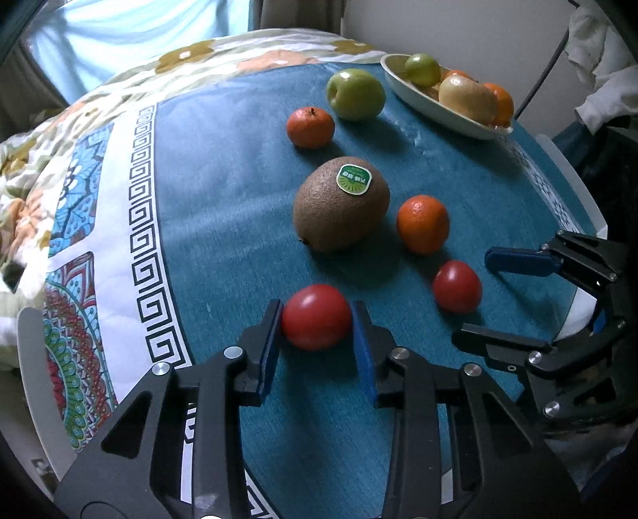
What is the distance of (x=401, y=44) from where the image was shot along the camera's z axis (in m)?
0.825

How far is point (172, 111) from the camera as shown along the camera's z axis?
0.686 ft

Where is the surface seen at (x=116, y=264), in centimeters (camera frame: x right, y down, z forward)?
(-13.7, 1.5, 12.5)

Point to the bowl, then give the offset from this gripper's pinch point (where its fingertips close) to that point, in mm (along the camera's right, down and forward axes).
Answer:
(431, 110), offset (120, -175, 81)

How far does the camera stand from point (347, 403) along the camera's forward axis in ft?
0.349

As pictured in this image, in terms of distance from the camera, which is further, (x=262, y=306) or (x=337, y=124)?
(x=337, y=124)

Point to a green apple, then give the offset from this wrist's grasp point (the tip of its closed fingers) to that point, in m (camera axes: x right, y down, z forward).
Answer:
(355, 94), offset (0.032, -0.161, 0.048)

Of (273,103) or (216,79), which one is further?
(216,79)

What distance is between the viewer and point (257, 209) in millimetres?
156

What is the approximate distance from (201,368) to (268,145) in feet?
0.556

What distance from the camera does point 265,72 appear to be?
0.854 feet

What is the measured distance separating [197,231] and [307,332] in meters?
0.096

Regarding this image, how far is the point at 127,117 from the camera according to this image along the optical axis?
0.675 feet

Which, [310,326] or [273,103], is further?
[273,103]

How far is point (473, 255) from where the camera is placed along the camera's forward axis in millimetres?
155

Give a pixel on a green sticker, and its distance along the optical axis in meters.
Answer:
[353,180], 0.126 meters

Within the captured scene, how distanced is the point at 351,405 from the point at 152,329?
11.7 centimetres

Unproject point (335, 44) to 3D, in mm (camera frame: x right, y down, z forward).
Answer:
(76, -846, 793)

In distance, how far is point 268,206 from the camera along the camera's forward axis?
0.158m

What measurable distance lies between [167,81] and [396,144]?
84.0 centimetres

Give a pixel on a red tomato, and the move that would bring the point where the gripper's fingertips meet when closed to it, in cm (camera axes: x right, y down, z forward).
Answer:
(317,317), offset (0.0, -0.3, -2.8)
